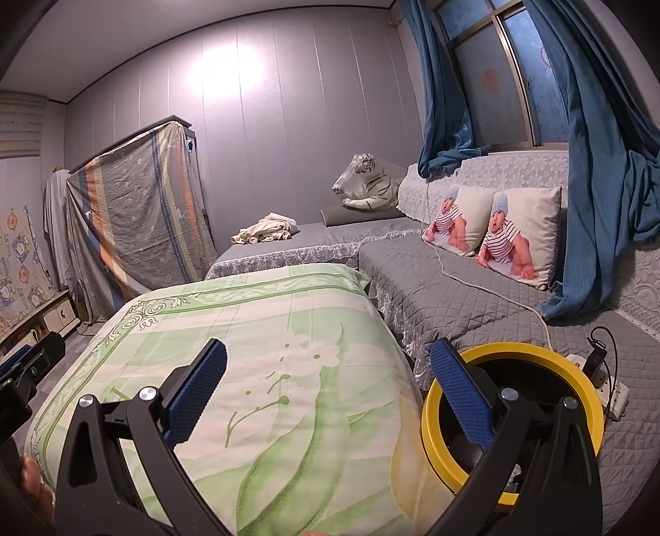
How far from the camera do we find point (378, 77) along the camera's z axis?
202.6 cm

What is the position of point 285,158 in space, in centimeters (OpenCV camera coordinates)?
(-41.8, -102.2, 217.9)

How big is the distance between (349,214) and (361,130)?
2.905 feet

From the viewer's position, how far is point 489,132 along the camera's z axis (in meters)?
1.456

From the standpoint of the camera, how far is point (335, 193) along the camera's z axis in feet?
7.018

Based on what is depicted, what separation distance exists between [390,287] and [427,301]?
23.5cm

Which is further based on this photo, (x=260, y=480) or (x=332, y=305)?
(x=332, y=305)

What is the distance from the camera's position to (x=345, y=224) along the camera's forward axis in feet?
7.038

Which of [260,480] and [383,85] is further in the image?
[383,85]

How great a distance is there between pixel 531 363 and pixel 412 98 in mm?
2724

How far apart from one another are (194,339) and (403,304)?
25.40 inches

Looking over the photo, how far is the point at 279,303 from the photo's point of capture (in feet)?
1.764

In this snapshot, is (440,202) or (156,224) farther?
(156,224)

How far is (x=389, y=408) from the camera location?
251 millimetres

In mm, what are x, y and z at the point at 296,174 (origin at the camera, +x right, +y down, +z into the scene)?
(-315, -869, 2237)

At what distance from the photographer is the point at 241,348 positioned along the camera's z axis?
0.401 meters

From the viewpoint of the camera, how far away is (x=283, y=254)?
4.884 feet

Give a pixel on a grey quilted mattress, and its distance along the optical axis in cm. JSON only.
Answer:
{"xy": [453, 289], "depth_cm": 75.4}
